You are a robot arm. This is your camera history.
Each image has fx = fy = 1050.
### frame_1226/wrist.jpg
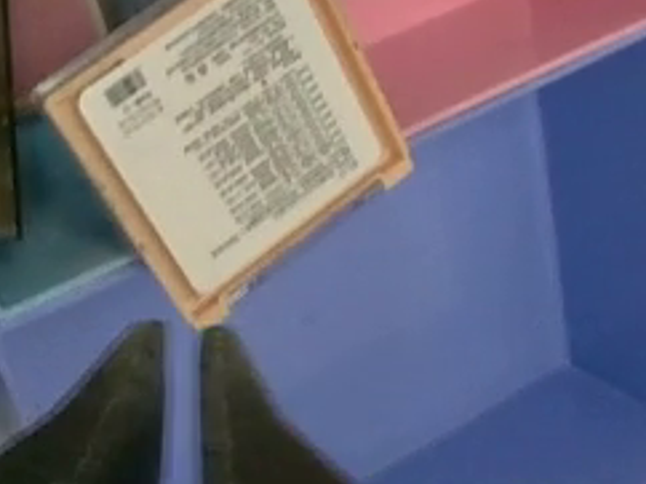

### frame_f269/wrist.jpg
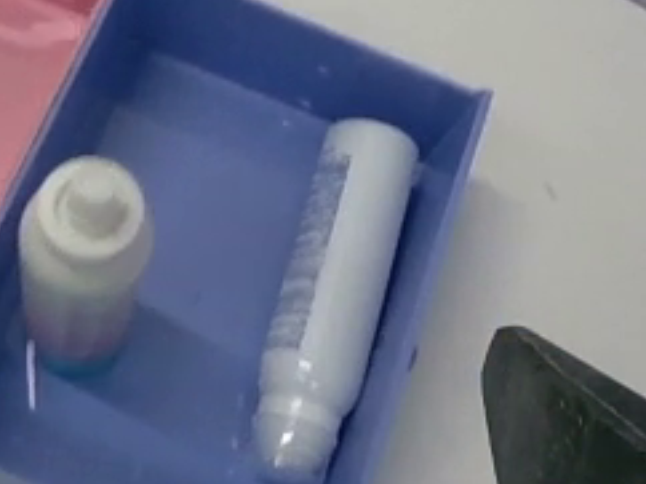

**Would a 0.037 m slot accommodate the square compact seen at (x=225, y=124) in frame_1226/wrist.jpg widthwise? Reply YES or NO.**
NO

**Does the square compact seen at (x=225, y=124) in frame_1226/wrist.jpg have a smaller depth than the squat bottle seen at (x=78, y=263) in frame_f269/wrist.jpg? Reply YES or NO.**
YES

